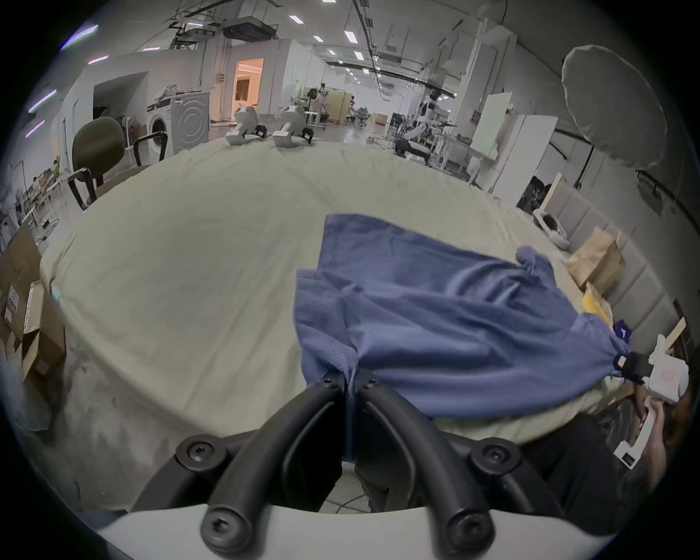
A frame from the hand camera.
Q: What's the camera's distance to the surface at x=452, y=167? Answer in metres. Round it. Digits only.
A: 4.13
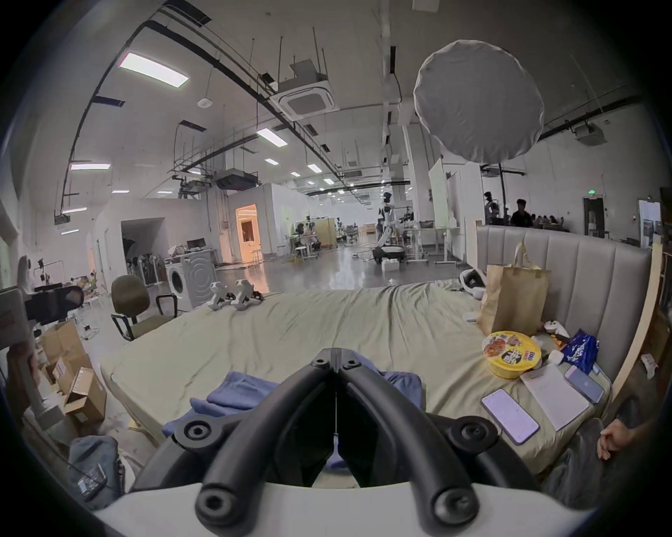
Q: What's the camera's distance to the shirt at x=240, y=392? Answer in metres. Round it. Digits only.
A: 0.44
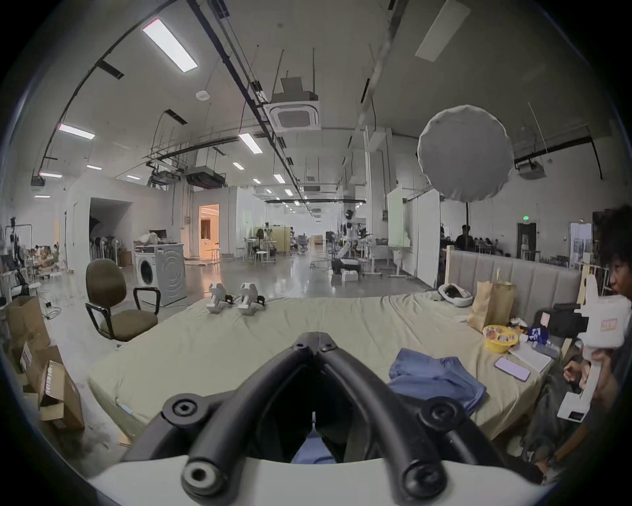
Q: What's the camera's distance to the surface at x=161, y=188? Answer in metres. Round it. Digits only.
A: 5.39
